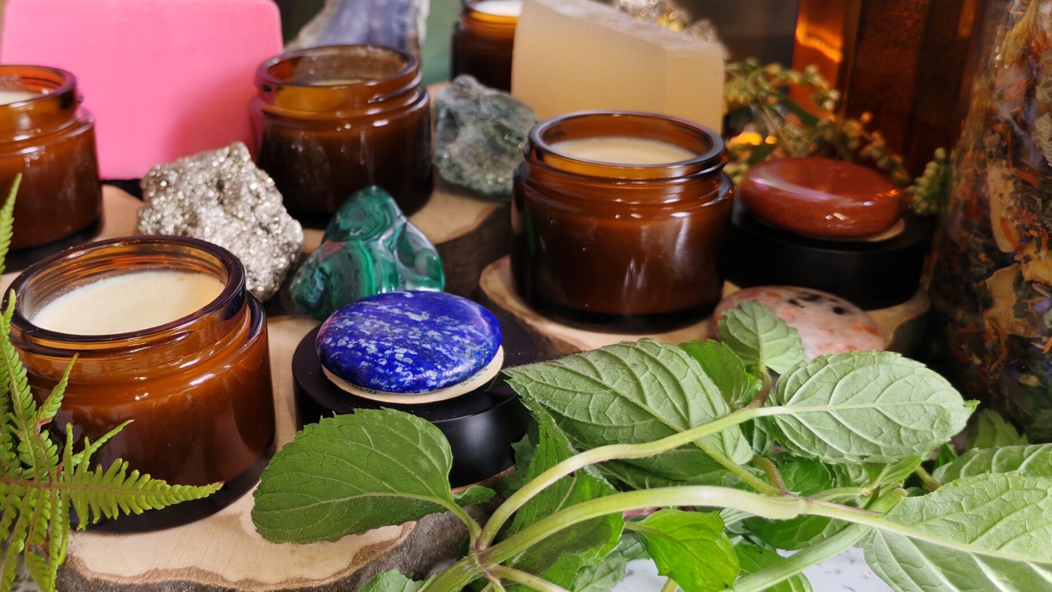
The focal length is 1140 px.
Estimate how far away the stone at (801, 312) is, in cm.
27.6
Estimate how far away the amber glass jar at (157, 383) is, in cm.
25.1
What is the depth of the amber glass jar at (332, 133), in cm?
36.2
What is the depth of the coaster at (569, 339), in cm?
30.7
